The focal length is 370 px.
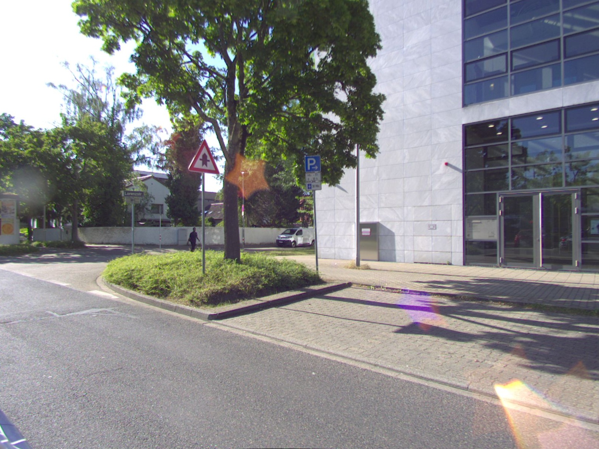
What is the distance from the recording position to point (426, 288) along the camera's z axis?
8.73 metres

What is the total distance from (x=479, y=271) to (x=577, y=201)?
3.73m

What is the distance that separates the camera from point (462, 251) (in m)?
14.4

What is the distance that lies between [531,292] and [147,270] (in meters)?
8.64

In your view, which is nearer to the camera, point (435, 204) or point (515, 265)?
point (515, 265)

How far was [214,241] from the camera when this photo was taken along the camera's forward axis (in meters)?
34.7

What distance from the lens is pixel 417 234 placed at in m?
15.4

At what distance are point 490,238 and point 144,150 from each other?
127 feet

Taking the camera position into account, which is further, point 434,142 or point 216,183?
point 216,183

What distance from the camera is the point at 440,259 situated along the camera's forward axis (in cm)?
1482

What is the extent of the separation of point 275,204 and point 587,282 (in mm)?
34985

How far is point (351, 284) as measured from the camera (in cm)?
960

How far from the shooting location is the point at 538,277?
1064 centimetres

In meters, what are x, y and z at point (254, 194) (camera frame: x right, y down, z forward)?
(-4.91, -3.18, 40.60)

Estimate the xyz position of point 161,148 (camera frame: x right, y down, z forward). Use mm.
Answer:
(-14611, -7812, 38835)

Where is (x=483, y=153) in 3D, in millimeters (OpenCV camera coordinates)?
(9718, -3638, 20198)

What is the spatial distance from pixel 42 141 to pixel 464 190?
25905mm

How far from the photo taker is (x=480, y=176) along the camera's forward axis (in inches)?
799

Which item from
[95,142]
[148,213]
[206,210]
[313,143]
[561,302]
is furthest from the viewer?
[206,210]

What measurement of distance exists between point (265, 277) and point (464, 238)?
908cm

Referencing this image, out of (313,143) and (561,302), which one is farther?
(313,143)

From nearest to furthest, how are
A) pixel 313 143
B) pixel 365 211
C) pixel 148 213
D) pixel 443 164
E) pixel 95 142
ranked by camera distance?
pixel 313 143
pixel 443 164
pixel 365 211
pixel 95 142
pixel 148 213

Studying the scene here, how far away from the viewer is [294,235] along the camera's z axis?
3679 centimetres
